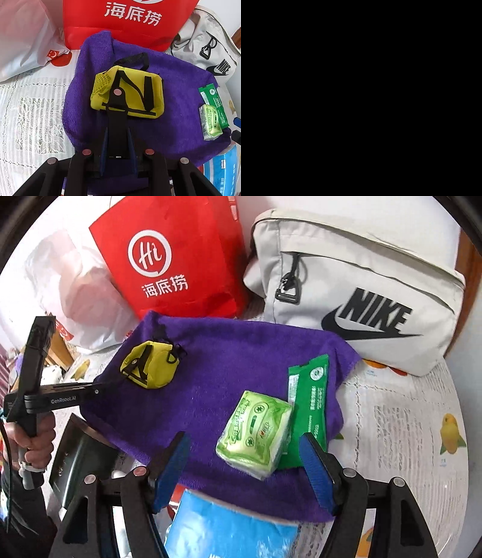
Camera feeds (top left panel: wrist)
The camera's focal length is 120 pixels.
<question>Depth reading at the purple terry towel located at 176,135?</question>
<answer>about 171 mm</answer>
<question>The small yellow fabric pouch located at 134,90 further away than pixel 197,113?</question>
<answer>no</answer>
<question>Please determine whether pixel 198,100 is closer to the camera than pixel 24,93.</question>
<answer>no</answer>
